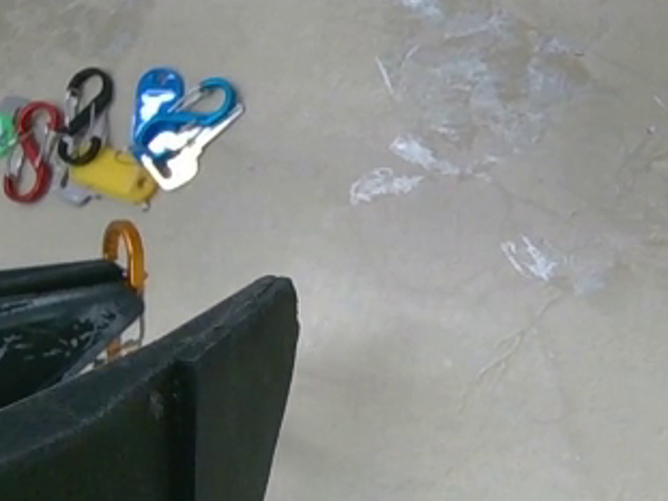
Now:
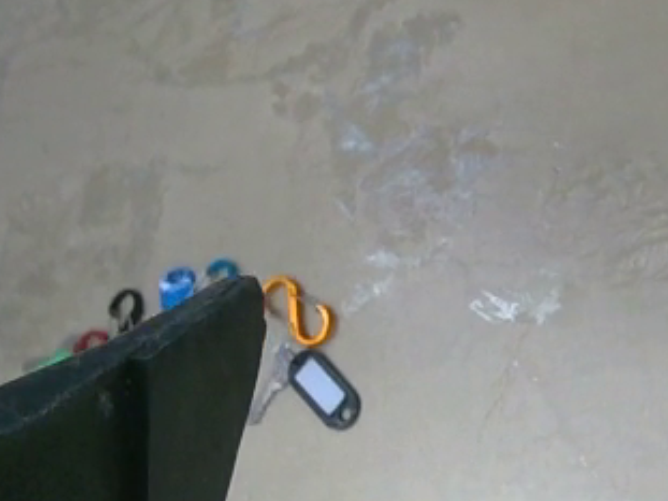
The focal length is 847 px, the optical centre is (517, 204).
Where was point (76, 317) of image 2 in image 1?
[27, 77]
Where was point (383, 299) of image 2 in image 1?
[402, 199]
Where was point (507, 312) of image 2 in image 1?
[542, 270]
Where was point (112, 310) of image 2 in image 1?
[73, 88]
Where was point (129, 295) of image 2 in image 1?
[98, 77]
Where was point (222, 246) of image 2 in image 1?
[226, 61]
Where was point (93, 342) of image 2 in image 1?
[40, 115]
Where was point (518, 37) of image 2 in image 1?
out of view
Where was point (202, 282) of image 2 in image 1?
[191, 95]
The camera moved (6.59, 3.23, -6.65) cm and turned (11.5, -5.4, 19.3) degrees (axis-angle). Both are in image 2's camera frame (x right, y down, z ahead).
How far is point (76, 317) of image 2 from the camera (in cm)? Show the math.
Match in image 1: (27, 77)
Lens distortion: small
Without the rotation = (27, 77) rotated by (-11.5, 5.4, -19.3) degrees = (138, 396)
Disparity in y = 396 - 317 = 79 px
Pixels from centre = 396 - 204 = 192 px
Depth = (focal length * move down - pixels from centre * move ahead) / disparity = (847 * 3.23 - 192 * (-6.65)) / 79 = (2735.81 - (-1276.8)) / 79 = 4012.61 / 79 = 50.8 cm
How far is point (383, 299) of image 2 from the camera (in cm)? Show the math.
Match in image 1: (402, 199)
Lens distortion: small
Without the rotation = (402, 199) rotated by (-11.5, 5.4, -19.3) degrees = (513, 393)
Disparity in x = 513 - 383 = 130 px
Pixels from centre = 513 - 517 = -4 px
Depth = (focal length * move right - pixels from centre * move ahead) / disparity = (847 * 6.59 - (-4) * (-6.65)) / 130 = (5581.73 - 26.6) / 130 = 5555.13 / 130 = 42.7 cm
